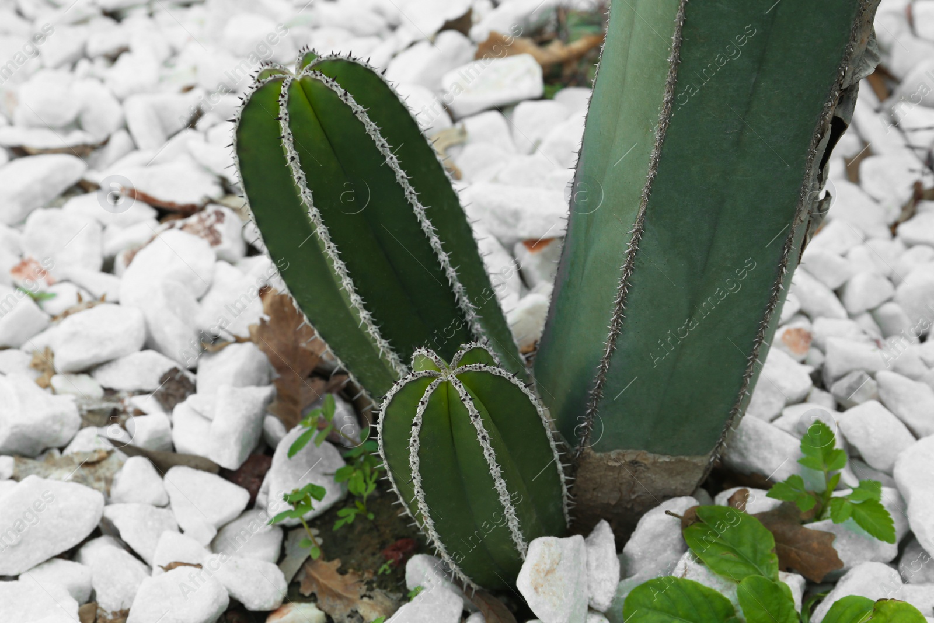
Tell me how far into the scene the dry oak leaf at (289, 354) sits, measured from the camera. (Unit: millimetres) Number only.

654

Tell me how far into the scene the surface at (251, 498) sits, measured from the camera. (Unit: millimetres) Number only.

611

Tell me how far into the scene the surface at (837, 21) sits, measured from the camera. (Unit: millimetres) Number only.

433

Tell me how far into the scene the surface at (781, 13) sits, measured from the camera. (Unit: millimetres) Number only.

430

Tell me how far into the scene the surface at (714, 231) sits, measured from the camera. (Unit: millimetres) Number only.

476

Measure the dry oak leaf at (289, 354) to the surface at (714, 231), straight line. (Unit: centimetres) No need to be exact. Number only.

28

